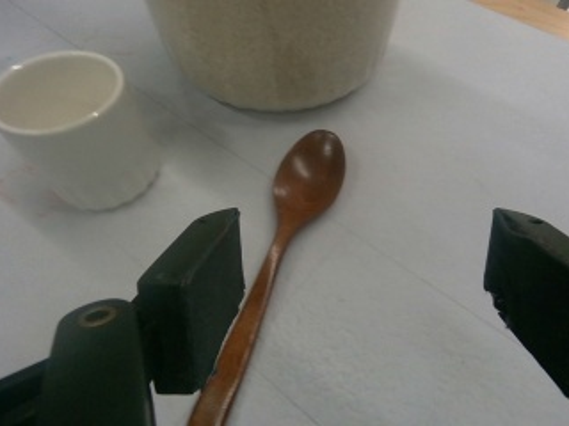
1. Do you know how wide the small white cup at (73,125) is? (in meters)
About 0.062 meters across.
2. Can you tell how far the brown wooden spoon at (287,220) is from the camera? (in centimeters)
I'd estimate 22.5 centimeters.
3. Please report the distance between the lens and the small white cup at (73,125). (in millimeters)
Roughly 179 millimeters from the viewpoint.
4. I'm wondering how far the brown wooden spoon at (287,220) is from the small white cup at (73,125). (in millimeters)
It comes to 115 millimeters.
